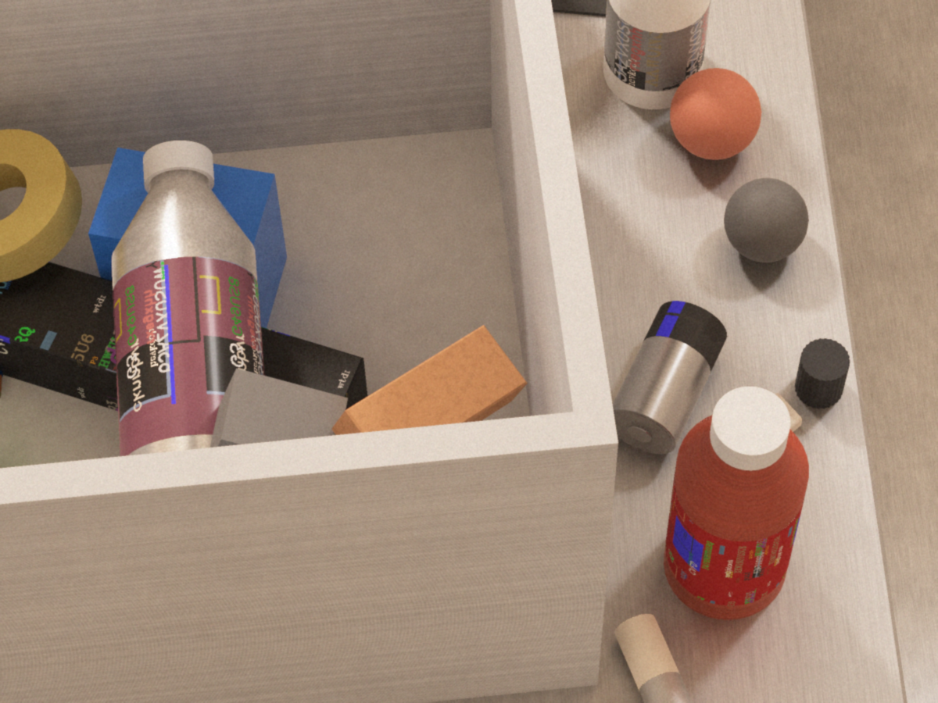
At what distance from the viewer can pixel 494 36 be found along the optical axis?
107.6cm

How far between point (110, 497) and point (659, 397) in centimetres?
30.6

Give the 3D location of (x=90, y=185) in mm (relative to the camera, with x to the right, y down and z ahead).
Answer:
(-179, -78, 1151)

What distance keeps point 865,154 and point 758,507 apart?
1283 mm

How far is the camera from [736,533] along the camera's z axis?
96.6 cm

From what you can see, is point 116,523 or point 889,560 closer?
point 116,523

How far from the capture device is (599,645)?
0.989 meters

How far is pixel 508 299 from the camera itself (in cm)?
111.7

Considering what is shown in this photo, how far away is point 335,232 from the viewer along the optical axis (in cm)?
113.6

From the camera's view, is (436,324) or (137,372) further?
(436,324)

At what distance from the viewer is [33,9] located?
1052 millimetres

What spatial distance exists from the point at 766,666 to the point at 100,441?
0.309 meters

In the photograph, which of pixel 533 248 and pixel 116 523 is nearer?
pixel 116 523

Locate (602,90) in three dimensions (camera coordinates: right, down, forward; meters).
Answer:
(0.064, -0.126, 1.178)

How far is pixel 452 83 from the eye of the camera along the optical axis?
3.707 ft

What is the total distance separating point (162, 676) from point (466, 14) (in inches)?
12.83

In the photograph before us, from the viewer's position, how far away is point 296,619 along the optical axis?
936 mm
